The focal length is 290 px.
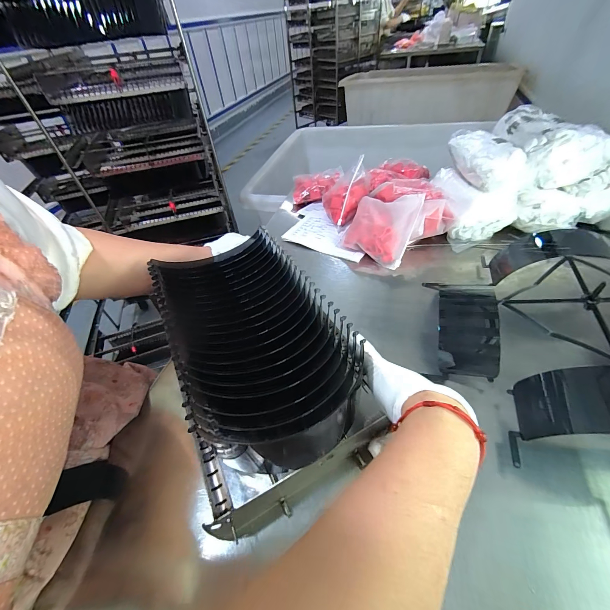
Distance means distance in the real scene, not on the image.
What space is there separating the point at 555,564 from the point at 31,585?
425 millimetres

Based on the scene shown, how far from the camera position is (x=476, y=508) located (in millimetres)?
269

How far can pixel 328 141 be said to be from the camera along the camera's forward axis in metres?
1.51

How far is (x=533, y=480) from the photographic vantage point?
11.13 inches

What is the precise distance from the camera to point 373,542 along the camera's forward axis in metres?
0.14

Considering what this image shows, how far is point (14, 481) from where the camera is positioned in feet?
0.60

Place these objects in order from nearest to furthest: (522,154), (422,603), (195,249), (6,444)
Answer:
(422,603)
(6,444)
(195,249)
(522,154)

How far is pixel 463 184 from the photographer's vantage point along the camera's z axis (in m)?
0.55

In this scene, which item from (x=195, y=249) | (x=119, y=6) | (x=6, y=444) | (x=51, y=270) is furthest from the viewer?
(x=119, y=6)

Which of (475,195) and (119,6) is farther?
(119,6)

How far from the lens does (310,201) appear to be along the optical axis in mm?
685

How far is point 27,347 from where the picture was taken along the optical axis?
7.92 inches

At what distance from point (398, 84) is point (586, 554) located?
2.52m

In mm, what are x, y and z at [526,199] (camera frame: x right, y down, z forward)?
(389, -186, 502)

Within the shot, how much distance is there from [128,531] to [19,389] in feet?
0.81

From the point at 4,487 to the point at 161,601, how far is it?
22.1cm

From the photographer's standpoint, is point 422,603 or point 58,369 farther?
point 58,369

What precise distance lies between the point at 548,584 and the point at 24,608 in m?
0.41

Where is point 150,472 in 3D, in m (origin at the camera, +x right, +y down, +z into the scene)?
(-0.206, 0.224, 0.381)

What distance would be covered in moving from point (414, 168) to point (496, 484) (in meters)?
0.62

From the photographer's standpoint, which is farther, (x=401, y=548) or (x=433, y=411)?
(x=433, y=411)

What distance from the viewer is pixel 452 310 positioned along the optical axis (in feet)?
1.30

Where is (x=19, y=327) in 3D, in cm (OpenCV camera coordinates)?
(-20.5, 1.6, 20.5)
